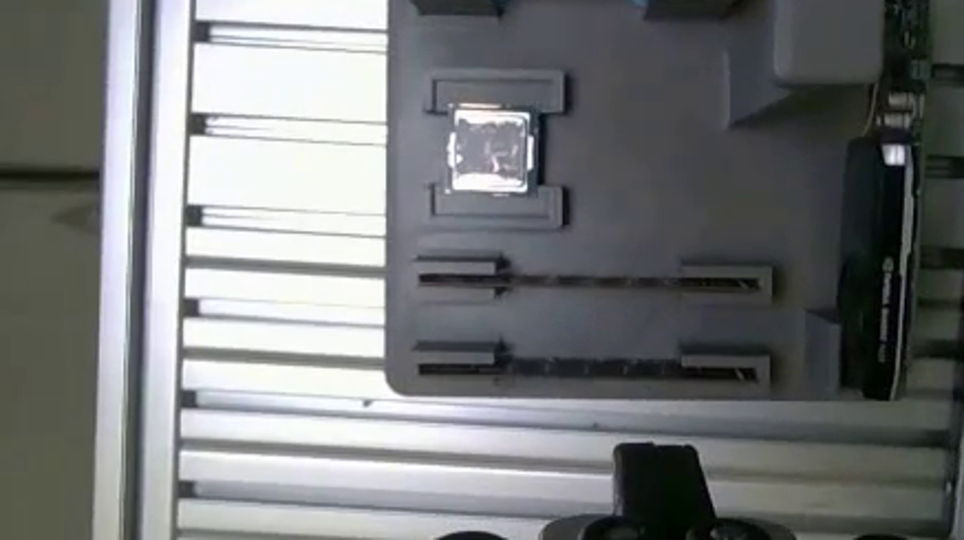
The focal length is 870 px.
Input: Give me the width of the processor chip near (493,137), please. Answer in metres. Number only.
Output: 0.036
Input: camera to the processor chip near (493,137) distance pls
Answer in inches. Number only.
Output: 13.9
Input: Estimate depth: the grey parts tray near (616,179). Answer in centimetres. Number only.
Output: 36.5
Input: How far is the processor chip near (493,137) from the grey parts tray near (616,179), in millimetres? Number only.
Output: 54
